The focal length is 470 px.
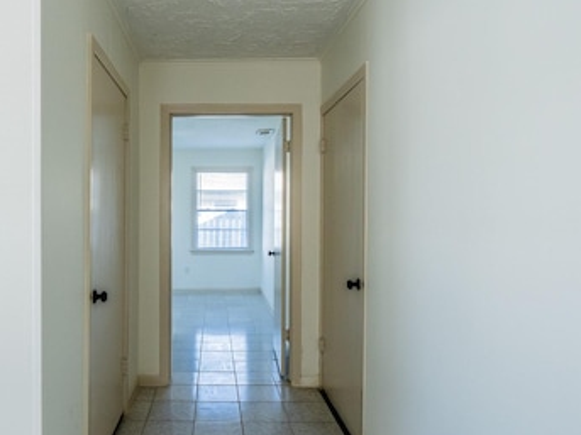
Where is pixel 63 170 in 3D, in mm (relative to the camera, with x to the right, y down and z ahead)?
(-820, -170, 1595)

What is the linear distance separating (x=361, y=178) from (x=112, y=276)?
1.41 metres

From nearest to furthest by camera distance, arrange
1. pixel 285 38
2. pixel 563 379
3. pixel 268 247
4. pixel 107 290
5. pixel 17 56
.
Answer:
1. pixel 563 379
2. pixel 17 56
3. pixel 107 290
4. pixel 285 38
5. pixel 268 247

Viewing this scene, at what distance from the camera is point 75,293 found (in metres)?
1.72

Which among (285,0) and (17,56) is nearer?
(17,56)

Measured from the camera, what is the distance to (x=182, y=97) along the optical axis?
11.0ft

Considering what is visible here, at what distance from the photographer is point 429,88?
5.80 ft

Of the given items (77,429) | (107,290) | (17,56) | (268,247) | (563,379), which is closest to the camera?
(563,379)

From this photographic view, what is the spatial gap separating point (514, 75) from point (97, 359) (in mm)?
1945

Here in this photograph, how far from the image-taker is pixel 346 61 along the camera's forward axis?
280cm

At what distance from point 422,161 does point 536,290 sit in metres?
0.72

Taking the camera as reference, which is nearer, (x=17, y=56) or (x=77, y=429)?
(x=17, y=56)

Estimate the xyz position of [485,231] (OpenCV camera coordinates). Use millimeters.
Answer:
(524, 39, 1424)

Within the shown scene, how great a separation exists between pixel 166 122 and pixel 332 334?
6.11 feet

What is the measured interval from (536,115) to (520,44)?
20cm

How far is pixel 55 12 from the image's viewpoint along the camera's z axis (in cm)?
151

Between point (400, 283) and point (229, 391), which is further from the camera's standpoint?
point (229, 391)

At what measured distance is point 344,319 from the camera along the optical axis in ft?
9.38

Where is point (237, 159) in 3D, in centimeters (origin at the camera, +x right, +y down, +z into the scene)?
(-91, -94, 776)

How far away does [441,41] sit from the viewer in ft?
5.51

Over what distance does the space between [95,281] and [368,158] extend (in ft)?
4.67

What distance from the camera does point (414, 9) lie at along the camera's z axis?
189 centimetres

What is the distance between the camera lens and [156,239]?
10.9 feet
